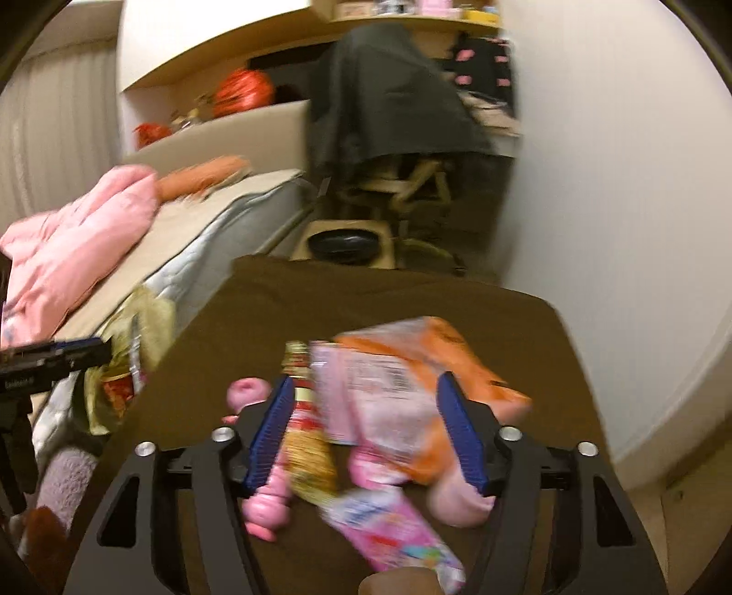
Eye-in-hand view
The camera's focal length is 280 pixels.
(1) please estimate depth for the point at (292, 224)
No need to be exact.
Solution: That's 43 inches.
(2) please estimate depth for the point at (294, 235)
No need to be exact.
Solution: That's 44 inches.
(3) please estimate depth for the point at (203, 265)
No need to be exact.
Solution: That's 23 inches.
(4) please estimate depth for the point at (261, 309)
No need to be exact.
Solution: That's 14 inches.
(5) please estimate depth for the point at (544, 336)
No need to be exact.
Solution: That's 13 inches.
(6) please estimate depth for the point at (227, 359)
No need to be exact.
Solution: That's 11 inches.
